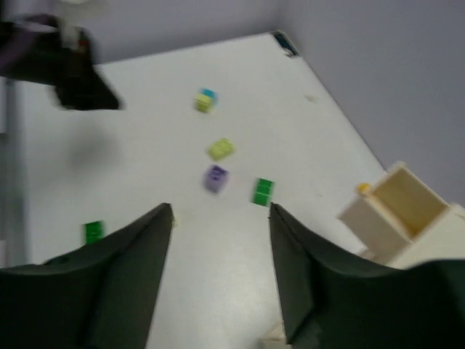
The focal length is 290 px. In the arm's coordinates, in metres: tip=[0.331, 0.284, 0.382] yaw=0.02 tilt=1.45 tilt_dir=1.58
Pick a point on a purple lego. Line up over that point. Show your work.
Purple lego: at (216, 176)
Where the gripper would land: (206, 308)
Offset right in the picture: about 0.005 m
Offset up in the picture: about 0.220 m
Picture right, in the arm's axes = (cos(yaw), sin(yaw)) = (cos(0.02), sin(0.02)) = (1.000, 0.020)
Picture up, in the arm's axes = (-sin(yaw), cos(yaw)) = (-0.020, 1.000)
Move = offset right * picture right + offset up * picture up = 0.005 * (1.000, 0.020) + 0.220 * (-0.020, 1.000) = (0.001, 0.220) m
New position = tip + move = (0.331, 0.284) + (0.001, 0.220) = (0.332, 0.504) m
Length of the move = sqrt(0.001^2 + 0.220^2) = 0.220 m
Already lined up (within 0.02 m)? 0.220 >= 0.02, so no
